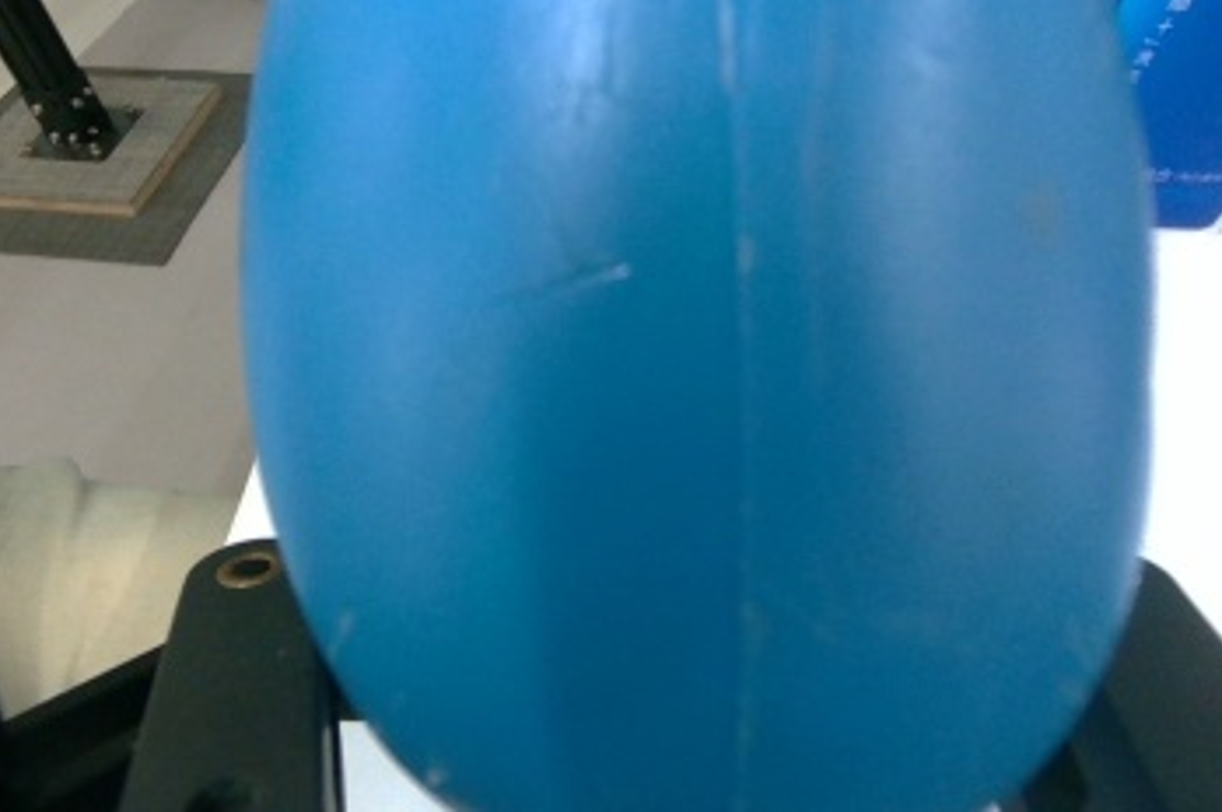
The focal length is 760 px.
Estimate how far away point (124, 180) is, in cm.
145.4
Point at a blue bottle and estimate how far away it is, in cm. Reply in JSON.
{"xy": [698, 257], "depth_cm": 4.5}
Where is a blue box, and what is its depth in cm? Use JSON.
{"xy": [1209, 22], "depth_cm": 26.0}
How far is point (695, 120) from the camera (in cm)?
4.4
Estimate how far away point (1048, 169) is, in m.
0.048
